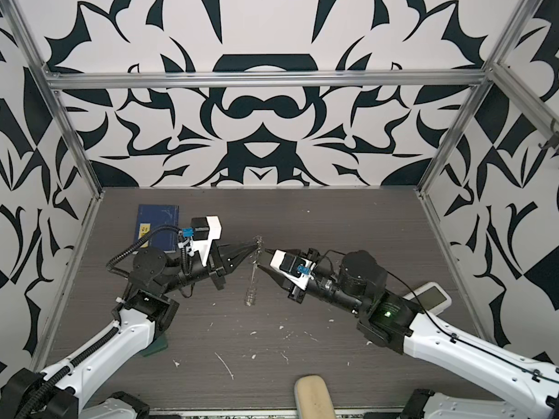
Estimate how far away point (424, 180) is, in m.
1.237
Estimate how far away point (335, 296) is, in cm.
59.8
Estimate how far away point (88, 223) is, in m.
1.199
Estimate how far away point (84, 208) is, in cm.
123.2
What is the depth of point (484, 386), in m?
0.477
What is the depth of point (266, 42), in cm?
88.8
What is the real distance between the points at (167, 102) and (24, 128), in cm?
37.8
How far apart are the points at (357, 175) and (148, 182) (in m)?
0.760
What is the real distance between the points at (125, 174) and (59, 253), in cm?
34.6
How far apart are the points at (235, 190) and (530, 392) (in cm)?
96.0
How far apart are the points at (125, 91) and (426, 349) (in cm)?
95.8
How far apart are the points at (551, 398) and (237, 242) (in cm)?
48.2
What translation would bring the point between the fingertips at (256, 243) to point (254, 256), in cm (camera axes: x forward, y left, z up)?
0.3, 0.3, -2.6
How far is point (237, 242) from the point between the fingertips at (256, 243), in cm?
3.7
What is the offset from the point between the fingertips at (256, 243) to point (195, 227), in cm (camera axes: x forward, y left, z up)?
-9.8, 10.3, 3.2
